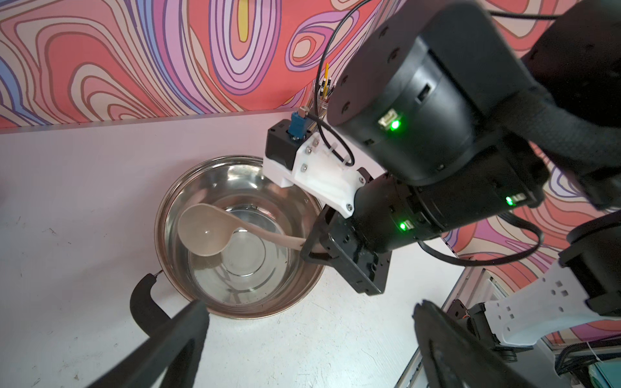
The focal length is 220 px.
### How far away from the viewer does the pot handle @ <145, 302> sit, in cm? Leave out the unit.
23.3

### How far away from the viewer does point <385, 306> sit, in cm? Leave out the unit.
47.5

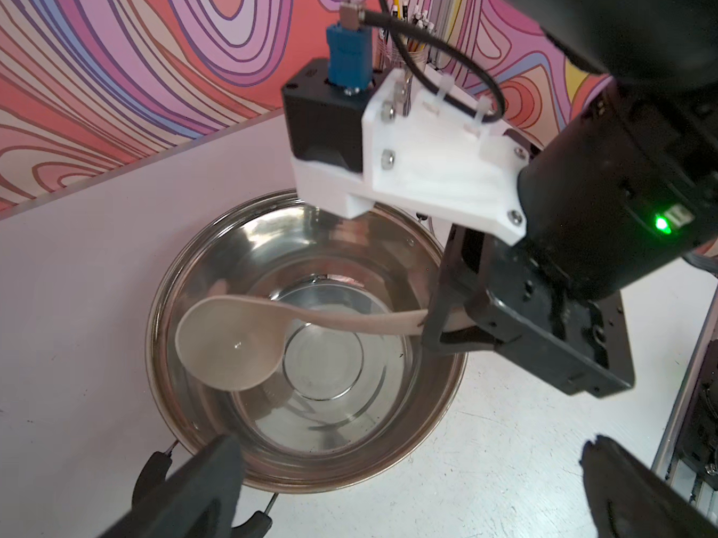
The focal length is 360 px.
### How far away from the viewer does point <54, 348> sit, in cm? Leave out the unit.
40.5

### How far away from the viewer does point <238, 230> sit, in cm? Leave out the unit.
36.5

